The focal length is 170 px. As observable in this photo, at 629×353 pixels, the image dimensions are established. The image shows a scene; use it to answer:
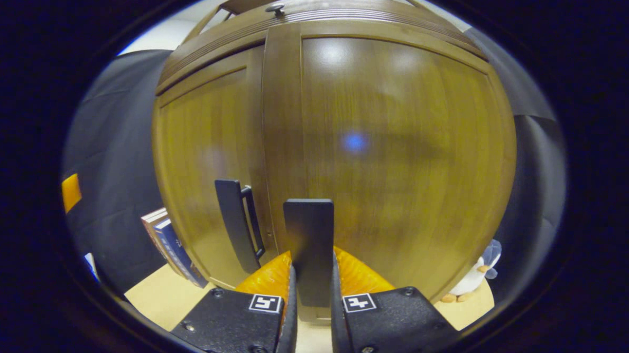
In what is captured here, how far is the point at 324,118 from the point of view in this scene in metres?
0.138

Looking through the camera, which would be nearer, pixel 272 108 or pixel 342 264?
pixel 342 264

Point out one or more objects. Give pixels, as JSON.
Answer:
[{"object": "small plush toy", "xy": [473, 280]}]

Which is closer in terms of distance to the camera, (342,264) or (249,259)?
(342,264)

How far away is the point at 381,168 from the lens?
139 mm

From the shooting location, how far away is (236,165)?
0.165m

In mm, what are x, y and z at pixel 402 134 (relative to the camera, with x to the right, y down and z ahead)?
(76, -42, 128)

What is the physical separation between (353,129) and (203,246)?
31.2 centimetres

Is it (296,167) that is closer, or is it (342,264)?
(342,264)

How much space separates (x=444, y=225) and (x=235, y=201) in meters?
0.217

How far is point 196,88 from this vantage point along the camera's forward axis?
0.493 ft

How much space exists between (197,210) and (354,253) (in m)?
0.224

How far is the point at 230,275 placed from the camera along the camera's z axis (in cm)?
24.3

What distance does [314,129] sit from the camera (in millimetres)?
141

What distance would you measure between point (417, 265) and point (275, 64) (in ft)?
1.018

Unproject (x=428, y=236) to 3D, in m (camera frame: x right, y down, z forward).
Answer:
(0.129, 0.074, 0.146)

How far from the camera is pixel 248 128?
151mm

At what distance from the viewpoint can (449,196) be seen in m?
0.131
